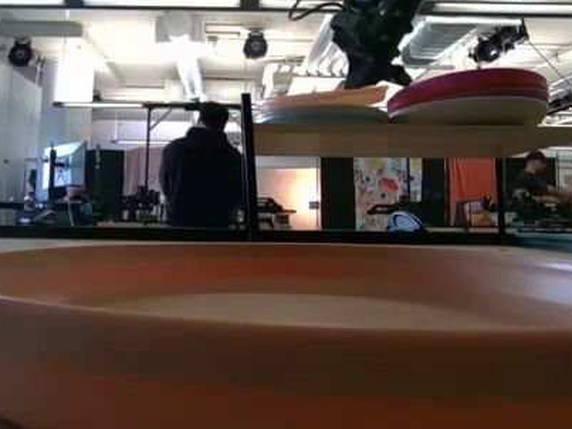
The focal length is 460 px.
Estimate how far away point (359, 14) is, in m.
0.639
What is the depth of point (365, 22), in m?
0.637
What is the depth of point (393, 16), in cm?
68.2
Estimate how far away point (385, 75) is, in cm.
71.0
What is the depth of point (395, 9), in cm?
68.6
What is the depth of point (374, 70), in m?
0.693
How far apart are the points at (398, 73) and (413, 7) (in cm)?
10.7
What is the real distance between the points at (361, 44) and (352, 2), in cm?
12.5
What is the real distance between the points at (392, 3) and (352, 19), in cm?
9.4
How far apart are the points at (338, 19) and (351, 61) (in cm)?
7.8
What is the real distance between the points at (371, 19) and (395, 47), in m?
0.059
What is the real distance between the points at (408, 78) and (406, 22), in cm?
9.2
